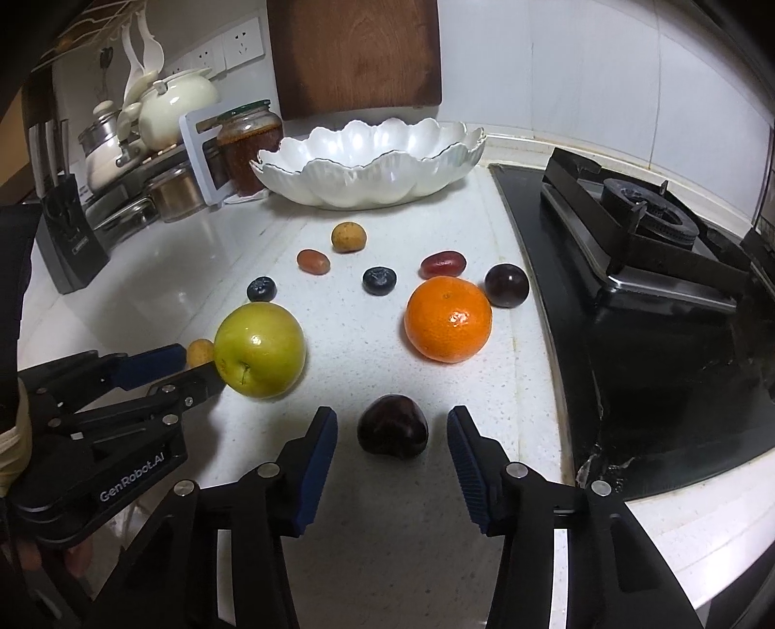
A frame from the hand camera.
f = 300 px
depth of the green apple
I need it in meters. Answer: The range from the camera to the green apple is 0.123 m.
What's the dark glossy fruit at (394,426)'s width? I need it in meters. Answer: A grasp on the dark glossy fruit at (394,426) requires a jaw opening of about 0.028 m.
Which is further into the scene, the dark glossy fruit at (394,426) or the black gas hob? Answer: Checking the dark glossy fruit at (394,426) against the black gas hob, the farther from the camera turns out to be the black gas hob.
